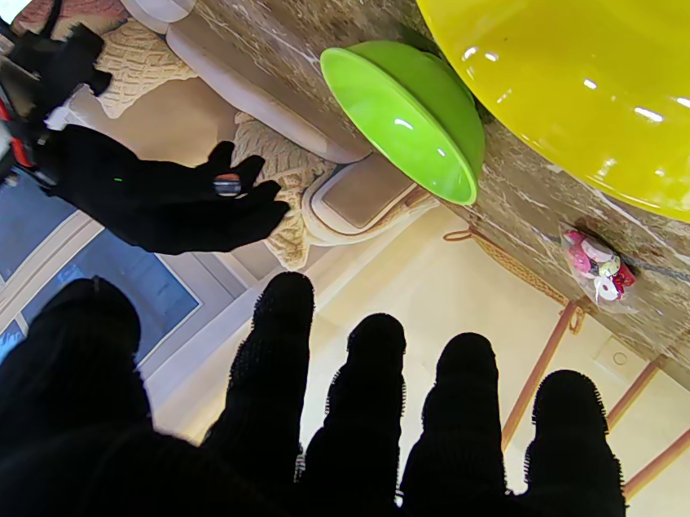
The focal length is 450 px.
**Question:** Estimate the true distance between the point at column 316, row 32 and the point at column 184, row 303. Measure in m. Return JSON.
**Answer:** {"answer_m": 0.386}

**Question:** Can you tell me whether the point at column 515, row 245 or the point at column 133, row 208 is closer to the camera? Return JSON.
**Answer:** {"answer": "point at column 133, row 208"}

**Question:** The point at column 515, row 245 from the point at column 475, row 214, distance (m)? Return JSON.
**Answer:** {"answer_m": 0.055}

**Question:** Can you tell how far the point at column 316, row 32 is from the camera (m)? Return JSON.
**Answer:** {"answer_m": 0.404}

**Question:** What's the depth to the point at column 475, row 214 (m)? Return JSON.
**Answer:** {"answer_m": 0.520}

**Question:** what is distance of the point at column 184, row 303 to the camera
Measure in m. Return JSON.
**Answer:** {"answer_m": 0.601}

